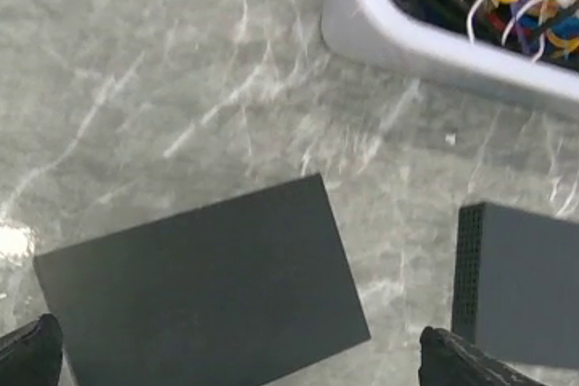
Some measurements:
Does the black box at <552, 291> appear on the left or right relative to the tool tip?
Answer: Right
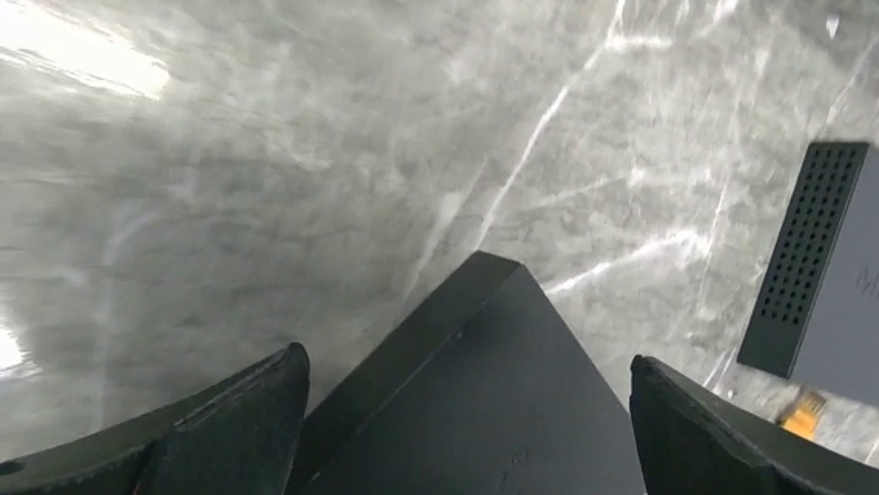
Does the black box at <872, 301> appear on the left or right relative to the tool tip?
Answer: Right
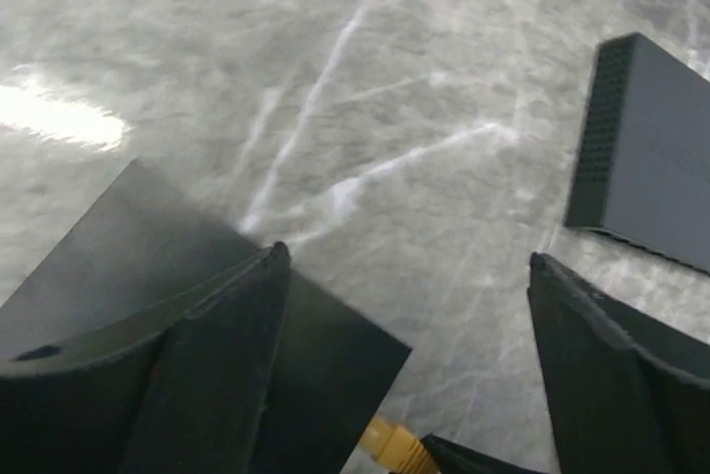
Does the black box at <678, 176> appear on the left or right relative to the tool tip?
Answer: Right
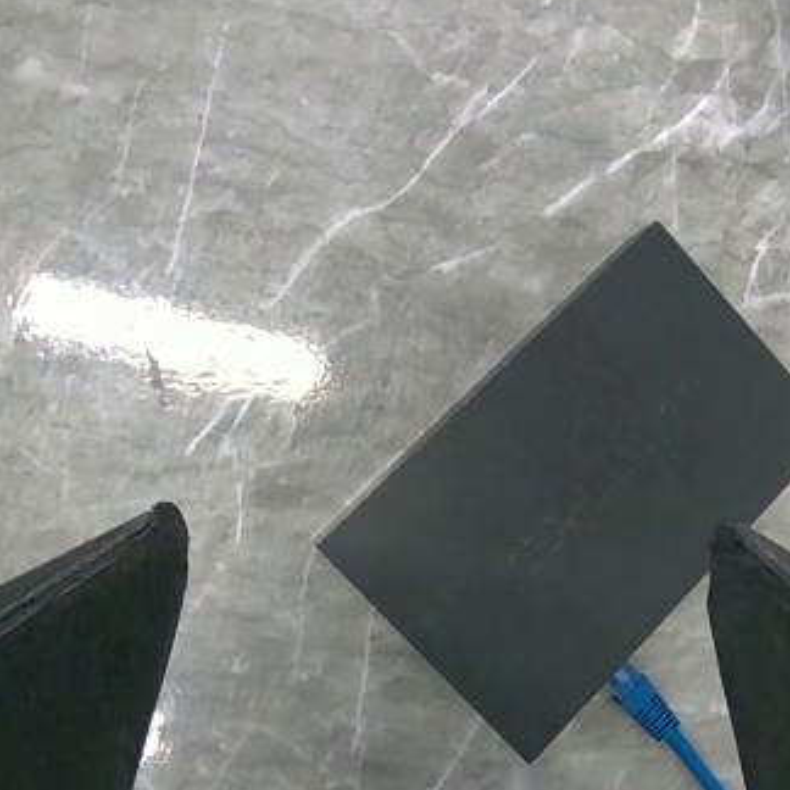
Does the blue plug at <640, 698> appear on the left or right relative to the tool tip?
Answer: Right
